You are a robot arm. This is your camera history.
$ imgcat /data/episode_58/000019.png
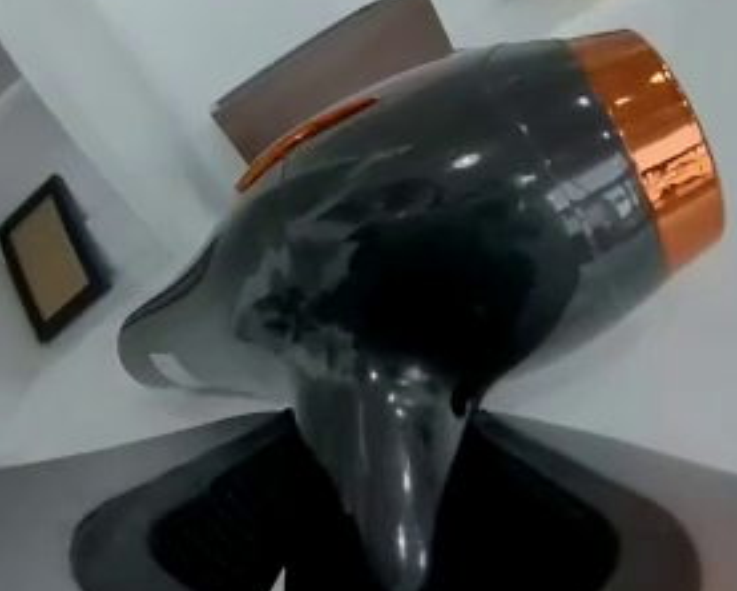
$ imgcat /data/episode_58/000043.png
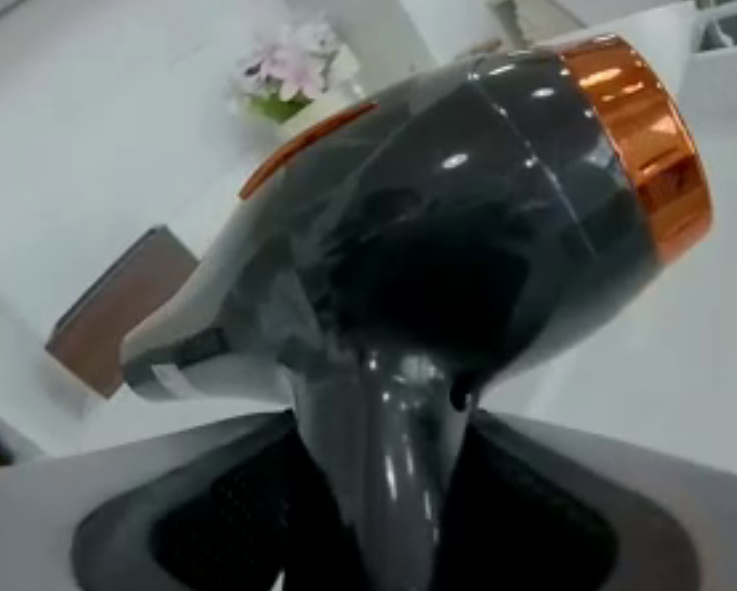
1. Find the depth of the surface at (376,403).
Approximately 3.7 inches
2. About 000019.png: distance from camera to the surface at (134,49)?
Approximately 13.6 inches
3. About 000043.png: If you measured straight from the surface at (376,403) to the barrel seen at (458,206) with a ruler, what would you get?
Approximately 1.9 inches
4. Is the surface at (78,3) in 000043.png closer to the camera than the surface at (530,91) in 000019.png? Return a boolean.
False
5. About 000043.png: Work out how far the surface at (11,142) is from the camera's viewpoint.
Approximately 17.6 inches
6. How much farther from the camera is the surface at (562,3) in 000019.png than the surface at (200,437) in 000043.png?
8.7 inches
